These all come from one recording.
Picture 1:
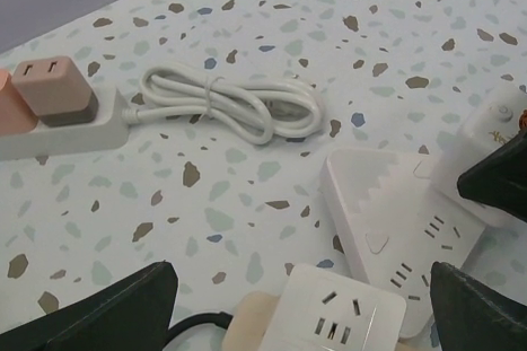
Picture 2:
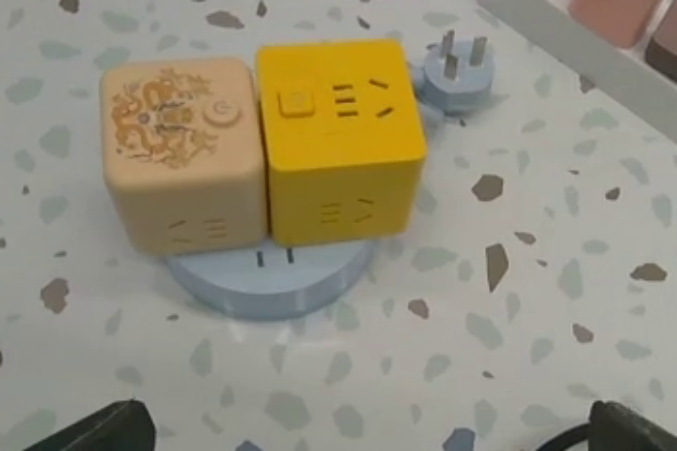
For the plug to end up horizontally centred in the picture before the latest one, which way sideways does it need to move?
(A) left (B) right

B

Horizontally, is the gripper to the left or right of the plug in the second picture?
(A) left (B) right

A

